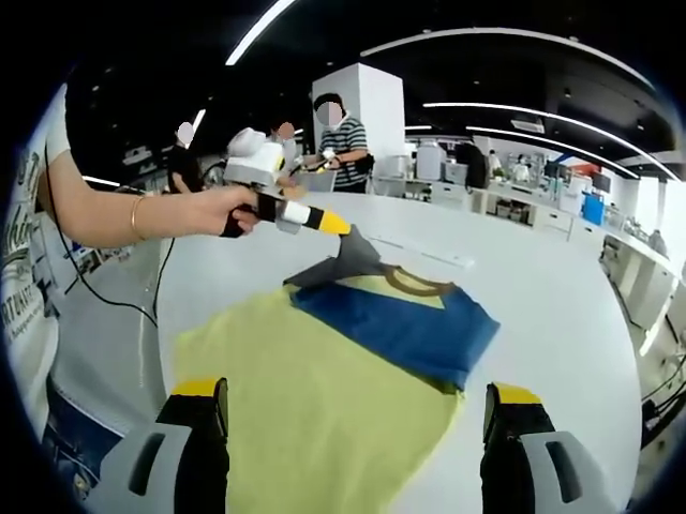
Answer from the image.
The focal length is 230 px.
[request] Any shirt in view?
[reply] yes
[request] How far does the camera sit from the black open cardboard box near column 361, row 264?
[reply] not visible
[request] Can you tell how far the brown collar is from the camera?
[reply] 0.407m
